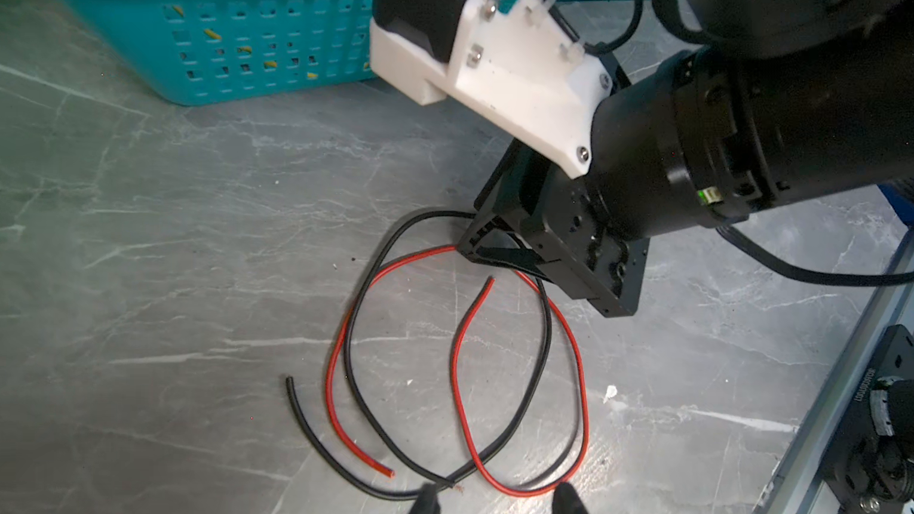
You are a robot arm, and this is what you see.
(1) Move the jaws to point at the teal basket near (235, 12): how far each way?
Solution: left 101 mm and up 104 mm
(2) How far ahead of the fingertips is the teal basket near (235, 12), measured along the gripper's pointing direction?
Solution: 117 mm
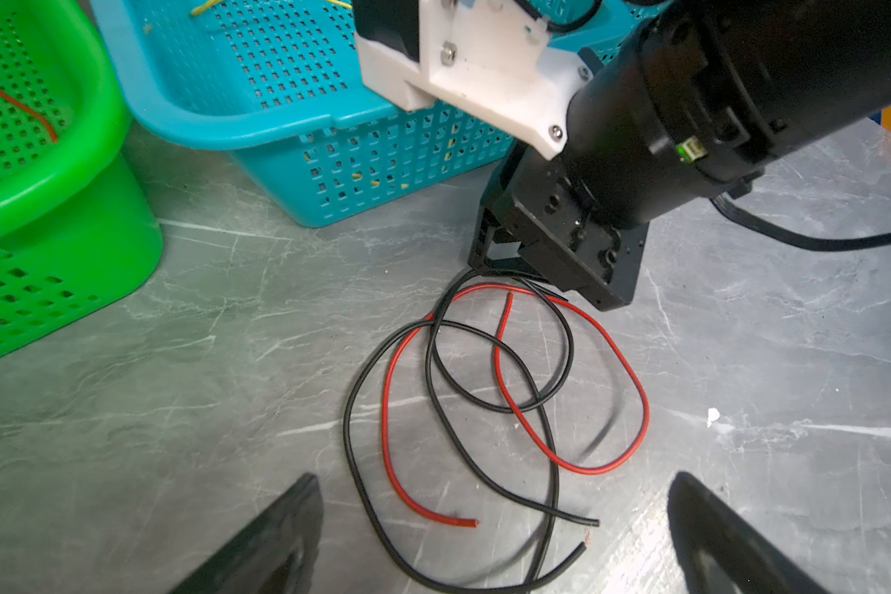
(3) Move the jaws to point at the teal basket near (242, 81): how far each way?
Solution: left 206 mm and up 100 mm
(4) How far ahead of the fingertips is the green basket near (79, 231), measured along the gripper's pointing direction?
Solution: 83 mm
